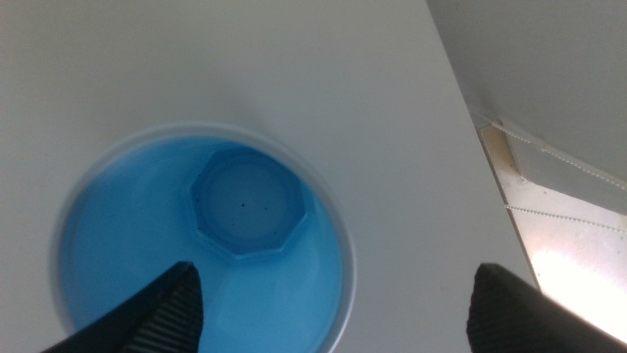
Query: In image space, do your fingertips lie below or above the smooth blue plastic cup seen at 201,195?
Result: below
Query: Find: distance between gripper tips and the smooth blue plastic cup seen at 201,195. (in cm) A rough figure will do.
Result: 9
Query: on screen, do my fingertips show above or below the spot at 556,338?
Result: above
